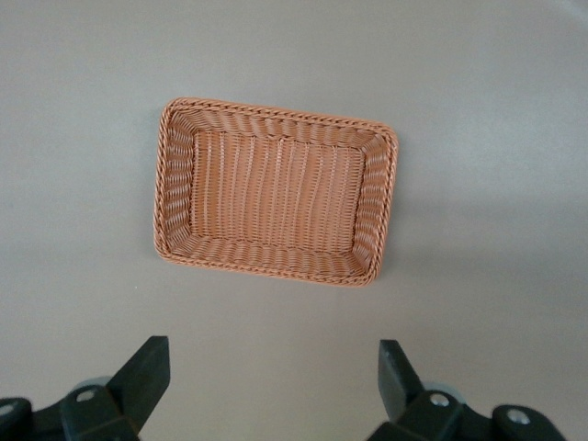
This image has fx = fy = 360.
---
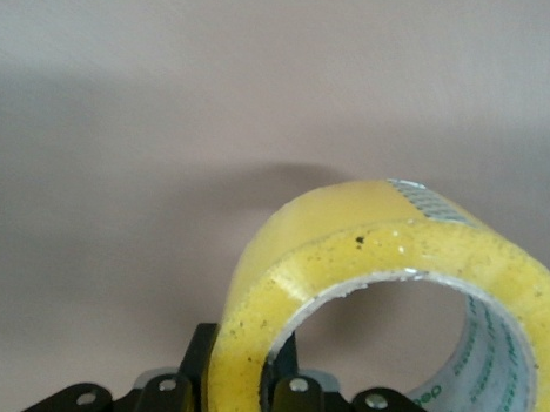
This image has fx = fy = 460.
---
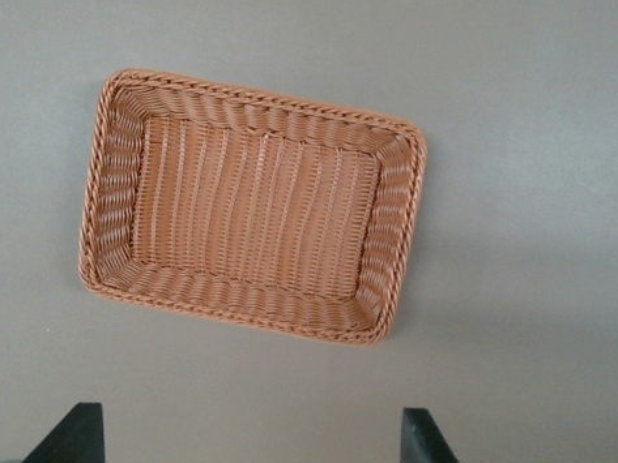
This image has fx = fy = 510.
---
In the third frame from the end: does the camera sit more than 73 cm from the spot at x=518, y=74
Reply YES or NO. NO
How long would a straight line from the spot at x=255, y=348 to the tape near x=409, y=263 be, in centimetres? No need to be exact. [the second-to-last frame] 5
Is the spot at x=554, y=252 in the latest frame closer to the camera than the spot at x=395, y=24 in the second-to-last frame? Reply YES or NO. NO
